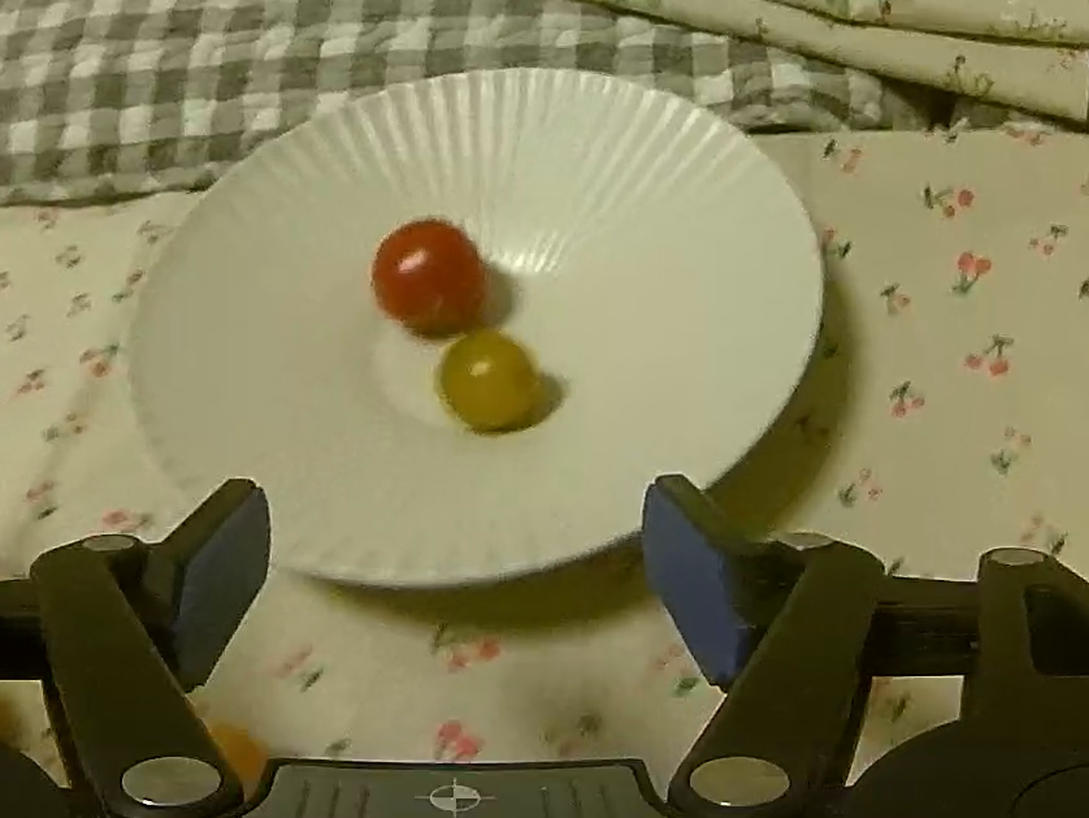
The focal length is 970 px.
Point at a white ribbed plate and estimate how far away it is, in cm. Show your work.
Location: (260, 433)
Opposite edges: (131, 386), (824, 270)
Span in pixels = √((824 - 131)² + (386 - 270)²) = 703 px
True span ≈ 20.6 cm
Distance = focal length × true span / span in pixels = 970 × 20.6 / 703 = 28.4 cm
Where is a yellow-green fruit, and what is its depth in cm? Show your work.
Location: (490, 381)
Opposite edges: (455, 340), (525, 429)
Span in pixels = √((525 - 455)² + (429 - 340)²) = 113 px
True span ≈ 3.3 cm
Distance = focal length × true span / span in pixels = 970 × 3.3 / 113 = 28.3 cm
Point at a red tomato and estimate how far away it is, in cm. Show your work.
Location: (425, 272)
Opposite edges: (376, 298), (485, 261)
Span in pixels = √((485 - 376)² + (298 - 261)²) = 115 px
True span ≈ 3.7 cm
Distance = focal length × true span / span in pixels = 970 × 3.7 / 115 = 31.2 cm
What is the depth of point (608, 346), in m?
0.295
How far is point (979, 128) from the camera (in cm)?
32.0
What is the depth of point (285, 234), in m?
0.335
